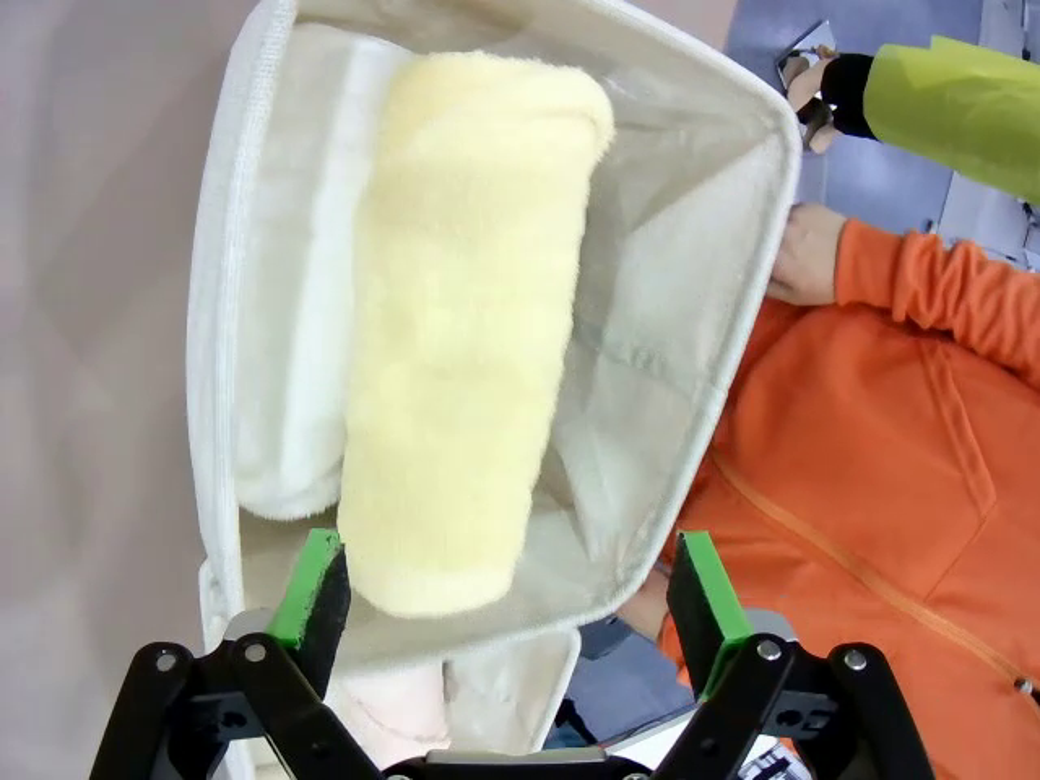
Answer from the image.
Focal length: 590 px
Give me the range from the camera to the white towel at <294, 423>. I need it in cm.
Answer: 21.5 cm.
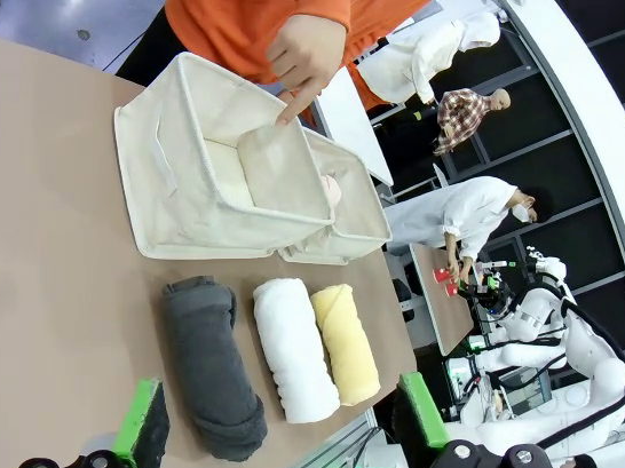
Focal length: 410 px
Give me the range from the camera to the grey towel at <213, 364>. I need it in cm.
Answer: 42.7 cm.
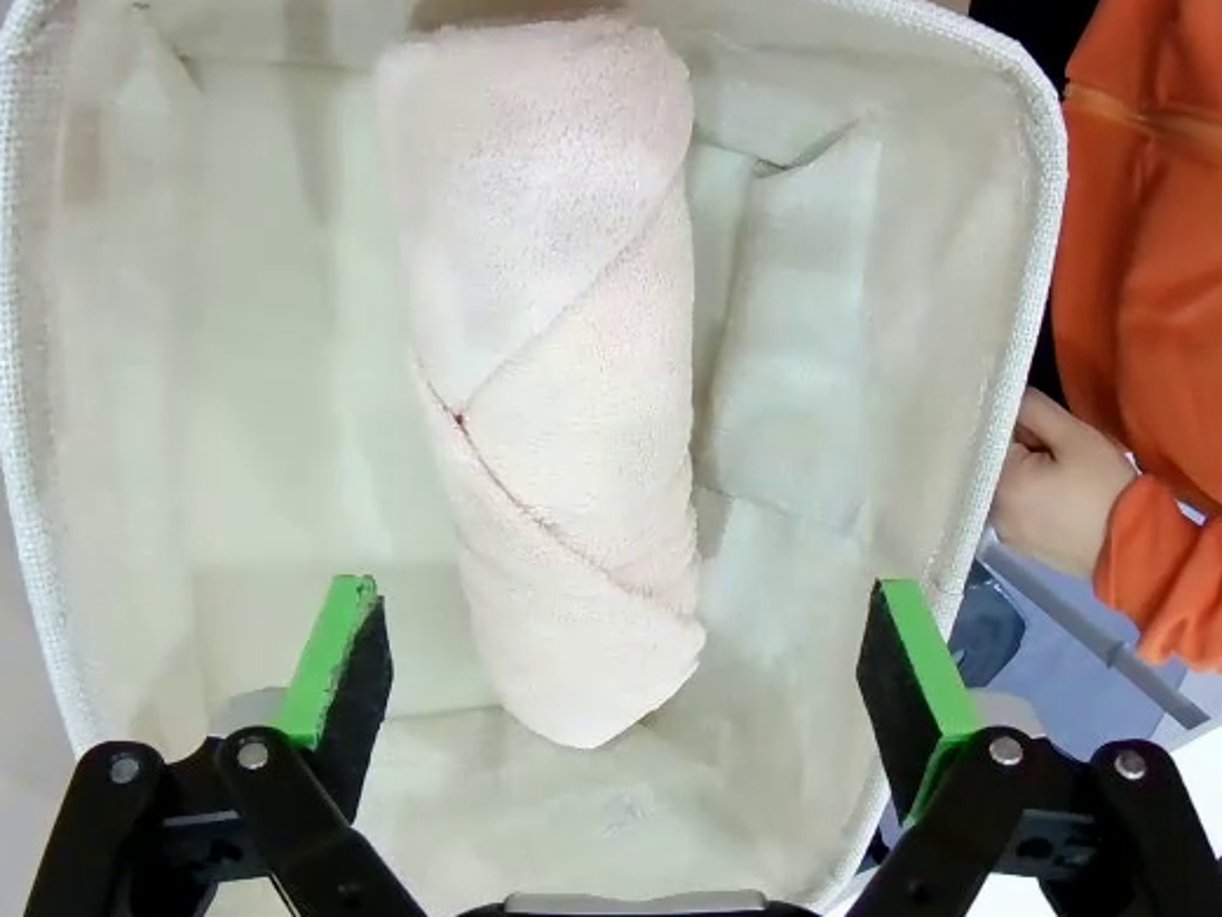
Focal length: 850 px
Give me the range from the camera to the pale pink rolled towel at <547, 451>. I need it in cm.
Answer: 20.7 cm.
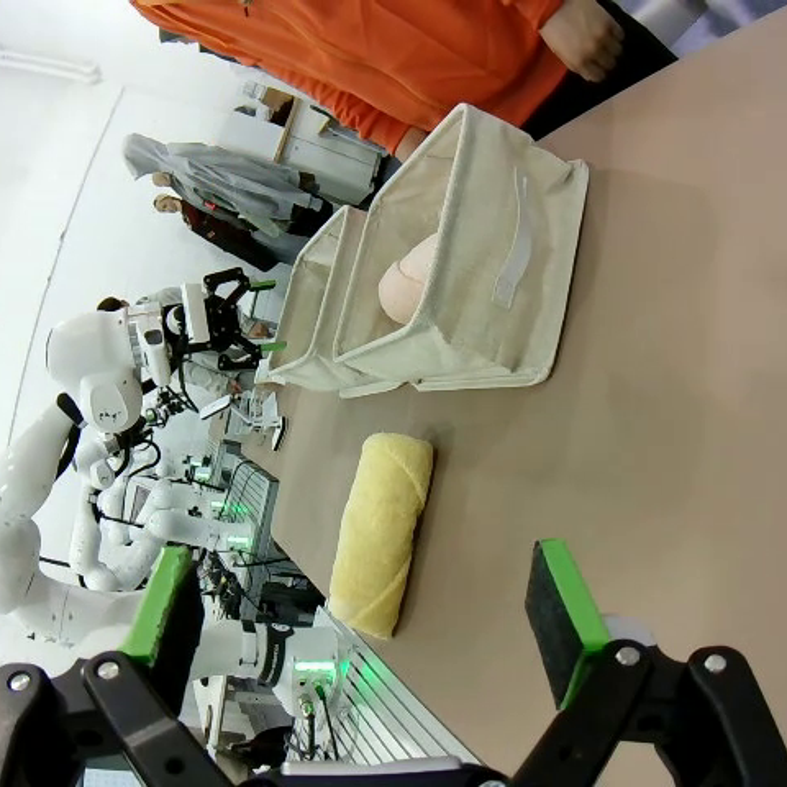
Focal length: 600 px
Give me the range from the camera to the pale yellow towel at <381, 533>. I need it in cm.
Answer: 60.6 cm.
